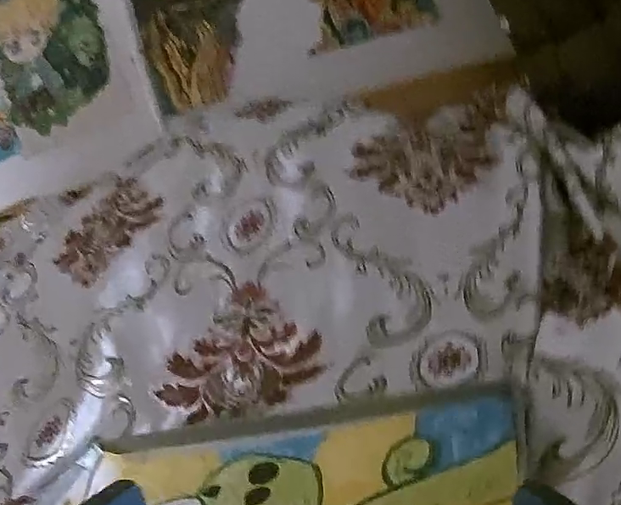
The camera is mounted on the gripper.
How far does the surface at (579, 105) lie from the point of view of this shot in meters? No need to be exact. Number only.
0.71
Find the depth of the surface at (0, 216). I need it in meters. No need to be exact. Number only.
1.13
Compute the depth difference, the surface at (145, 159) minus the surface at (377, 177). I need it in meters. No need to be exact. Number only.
0.17
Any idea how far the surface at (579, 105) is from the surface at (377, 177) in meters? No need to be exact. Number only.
0.27
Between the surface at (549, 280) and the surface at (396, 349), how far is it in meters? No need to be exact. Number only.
0.14
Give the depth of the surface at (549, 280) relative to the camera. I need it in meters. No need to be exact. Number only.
0.50
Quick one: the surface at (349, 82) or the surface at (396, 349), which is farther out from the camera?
surface at (349, 82)
